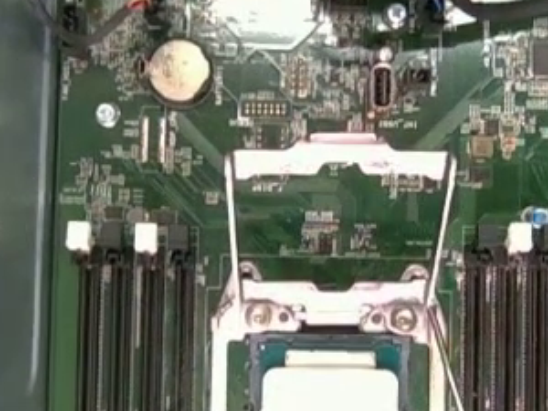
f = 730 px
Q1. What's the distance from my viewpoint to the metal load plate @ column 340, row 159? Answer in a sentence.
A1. The metal load plate @ column 340, row 159 sits about 23.7 cm away.

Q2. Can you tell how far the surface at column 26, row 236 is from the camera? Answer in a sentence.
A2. It's about 22.4 cm away.

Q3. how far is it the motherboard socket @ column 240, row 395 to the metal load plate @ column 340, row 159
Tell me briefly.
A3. Roughly 8.3 cm.

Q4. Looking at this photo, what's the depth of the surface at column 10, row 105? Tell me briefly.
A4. 20.9 cm from the camera.

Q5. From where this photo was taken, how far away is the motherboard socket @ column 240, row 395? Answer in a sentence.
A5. The camera is 23.5 cm from the motherboard socket @ column 240, row 395.

